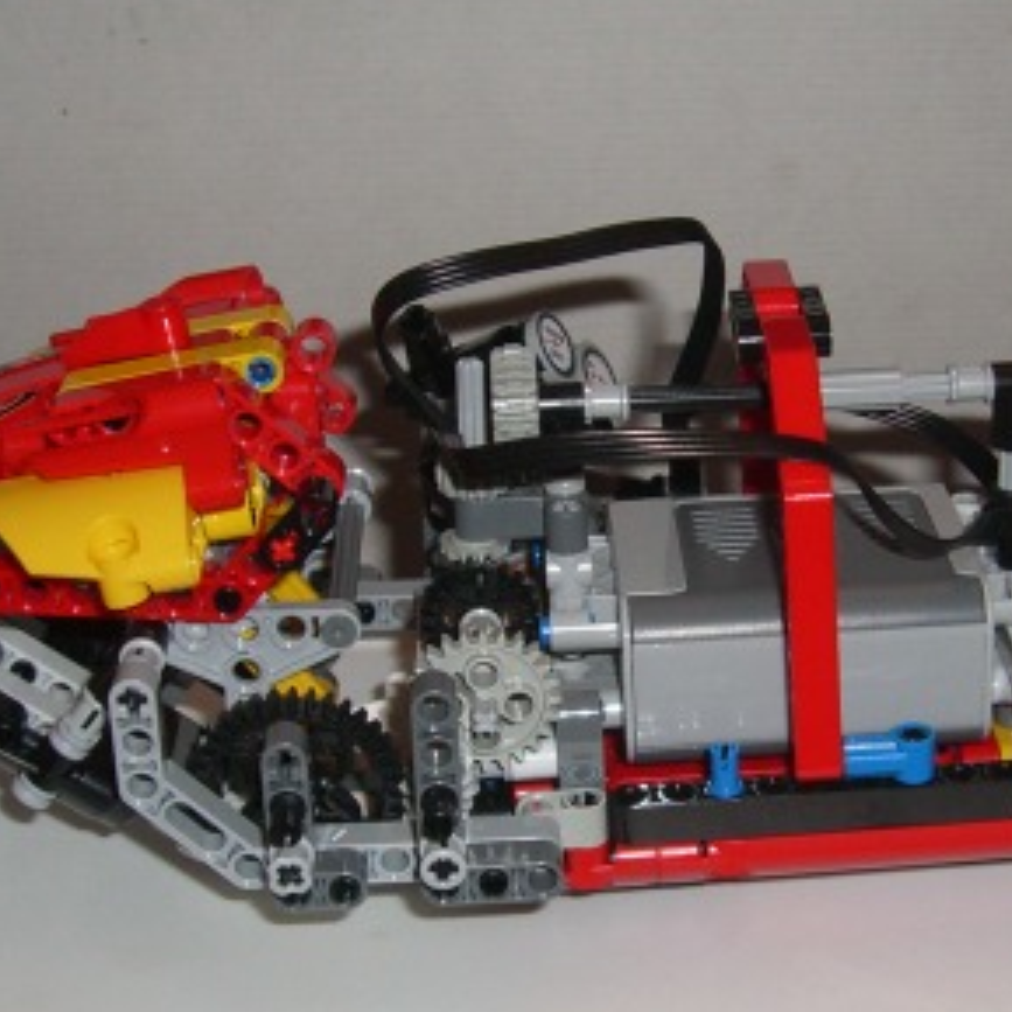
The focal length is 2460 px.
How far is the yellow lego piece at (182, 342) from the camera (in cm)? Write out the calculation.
Endpoints: (55, 342), (291, 342)
Actual size ≈ 3.9 cm
Size in the image = 291 - 55 = 236 px
Depth = focal length × actual size / size in the image = 2460 × 3.9 / 236 = 40.7 cm
